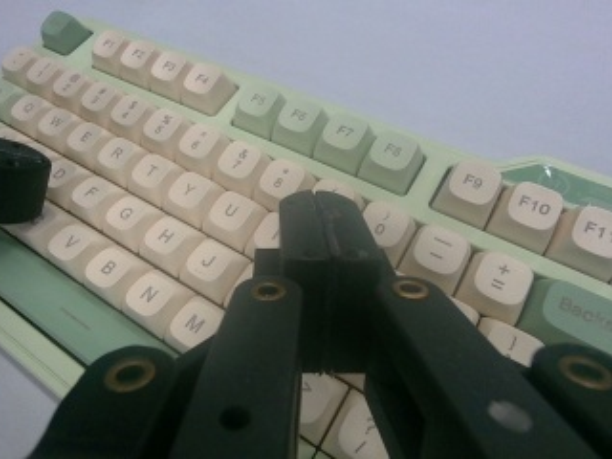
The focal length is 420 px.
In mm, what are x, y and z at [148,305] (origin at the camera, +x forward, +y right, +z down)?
(126, -49, 23)

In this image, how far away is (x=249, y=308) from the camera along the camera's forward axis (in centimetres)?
6.0

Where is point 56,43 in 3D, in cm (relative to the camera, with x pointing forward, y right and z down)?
(19.8, -12.4, -9.2)

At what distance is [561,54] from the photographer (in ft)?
0.756

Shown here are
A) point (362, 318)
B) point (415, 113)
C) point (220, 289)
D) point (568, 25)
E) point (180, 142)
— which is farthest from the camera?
point (568, 25)

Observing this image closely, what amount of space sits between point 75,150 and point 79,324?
0.076 metres

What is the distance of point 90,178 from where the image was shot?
15.4 cm

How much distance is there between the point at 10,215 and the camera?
12.9cm

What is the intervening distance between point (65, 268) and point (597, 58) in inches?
10.77

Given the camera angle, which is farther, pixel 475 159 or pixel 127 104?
pixel 127 104

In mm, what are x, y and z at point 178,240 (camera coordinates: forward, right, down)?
(138, -43, 4)

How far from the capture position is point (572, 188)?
143mm

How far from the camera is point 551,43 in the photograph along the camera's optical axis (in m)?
0.236

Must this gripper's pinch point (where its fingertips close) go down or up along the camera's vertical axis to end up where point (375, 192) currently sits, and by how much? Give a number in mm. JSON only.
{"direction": "up", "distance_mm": 20}

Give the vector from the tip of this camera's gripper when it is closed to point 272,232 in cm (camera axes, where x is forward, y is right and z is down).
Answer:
(2.4, -1.4, -0.6)

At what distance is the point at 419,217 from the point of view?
0.142 meters

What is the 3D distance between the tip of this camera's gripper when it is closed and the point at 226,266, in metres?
0.035

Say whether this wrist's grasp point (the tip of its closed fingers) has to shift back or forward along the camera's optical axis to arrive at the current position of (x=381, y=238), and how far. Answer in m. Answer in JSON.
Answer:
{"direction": "forward", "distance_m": 0.019}

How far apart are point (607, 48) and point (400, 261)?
0.646ft

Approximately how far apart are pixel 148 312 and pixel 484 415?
106 millimetres

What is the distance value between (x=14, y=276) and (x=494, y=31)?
0.267 m

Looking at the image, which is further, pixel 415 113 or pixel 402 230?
pixel 415 113

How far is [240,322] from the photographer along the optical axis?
0.057 meters

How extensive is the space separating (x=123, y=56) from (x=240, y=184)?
0.092 m

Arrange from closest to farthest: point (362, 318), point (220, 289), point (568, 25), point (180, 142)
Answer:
point (362, 318), point (220, 289), point (180, 142), point (568, 25)

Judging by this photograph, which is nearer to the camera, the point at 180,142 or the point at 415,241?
the point at 415,241

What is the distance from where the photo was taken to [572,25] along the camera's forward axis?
9.59 inches
